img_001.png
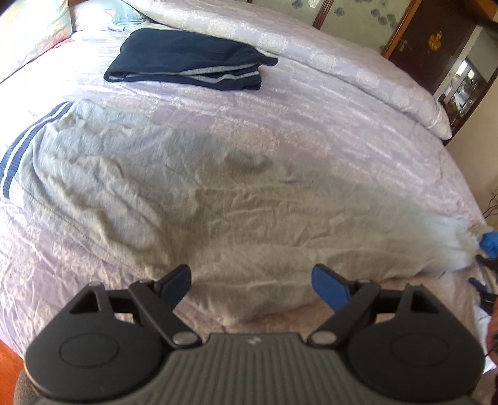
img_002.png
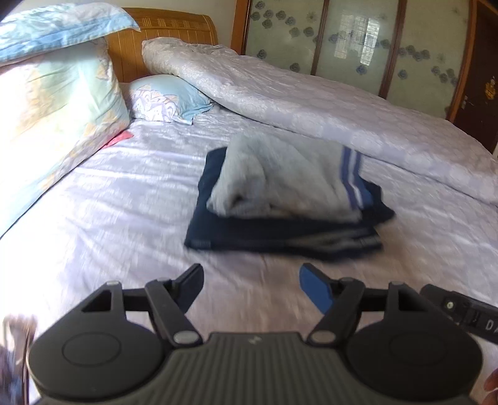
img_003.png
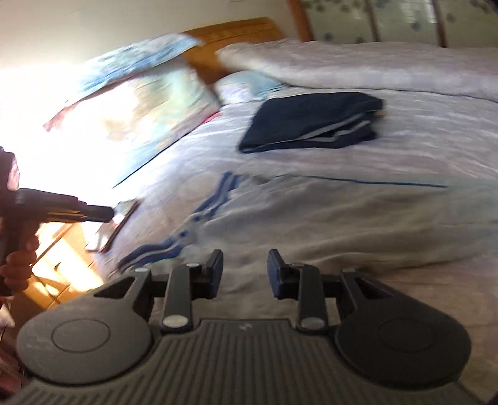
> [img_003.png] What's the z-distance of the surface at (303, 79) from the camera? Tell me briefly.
The depth is 34.2 inches.
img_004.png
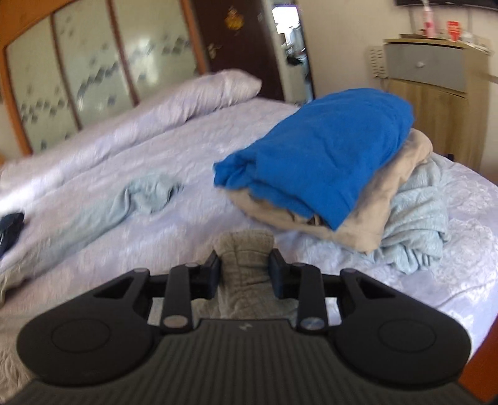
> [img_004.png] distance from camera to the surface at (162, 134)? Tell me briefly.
About 34.2 inches.
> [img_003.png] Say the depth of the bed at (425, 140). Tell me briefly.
I'd say 14.1 inches.
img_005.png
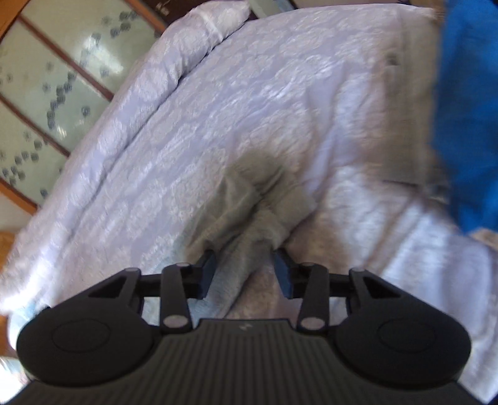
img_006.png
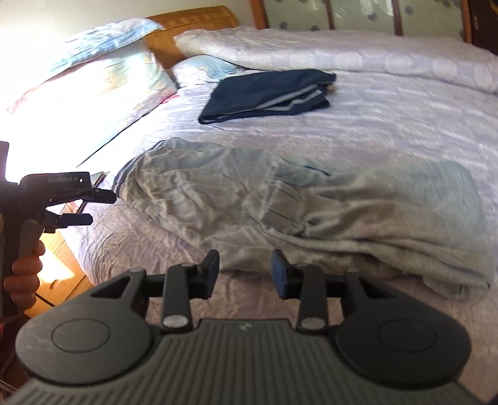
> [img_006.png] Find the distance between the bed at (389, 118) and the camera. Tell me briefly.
It's 15.7 inches away.
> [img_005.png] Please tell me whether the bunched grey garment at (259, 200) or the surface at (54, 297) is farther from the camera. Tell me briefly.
The surface at (54, 297) is further.
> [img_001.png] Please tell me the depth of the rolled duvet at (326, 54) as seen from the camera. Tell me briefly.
28.4 inches, roughly.
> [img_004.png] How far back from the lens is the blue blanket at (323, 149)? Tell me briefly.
8.0 inches, roughly.
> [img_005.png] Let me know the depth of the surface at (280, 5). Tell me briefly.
It's roughly 74.8 inches from the lens.
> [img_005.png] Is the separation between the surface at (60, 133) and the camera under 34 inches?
No
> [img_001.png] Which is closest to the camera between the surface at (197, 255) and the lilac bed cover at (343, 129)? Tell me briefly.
The closer one is the surface at (197, 255).
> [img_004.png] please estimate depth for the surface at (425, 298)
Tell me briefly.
I'd say 4.8 inches.
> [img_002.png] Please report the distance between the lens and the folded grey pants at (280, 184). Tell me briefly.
Approximately 13.6 inches.
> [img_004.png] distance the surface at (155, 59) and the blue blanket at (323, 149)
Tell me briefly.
The distance is about 87.2 inches.
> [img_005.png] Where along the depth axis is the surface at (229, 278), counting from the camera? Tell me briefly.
I'd estimate 5.7 inches.
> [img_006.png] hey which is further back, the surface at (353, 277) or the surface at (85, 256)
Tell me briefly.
It would be the surface at (85, 256).
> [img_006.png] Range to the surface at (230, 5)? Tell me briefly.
About 60.7 inches.
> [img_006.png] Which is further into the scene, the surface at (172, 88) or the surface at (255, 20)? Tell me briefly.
The surface at (255, 20) is the farther one.
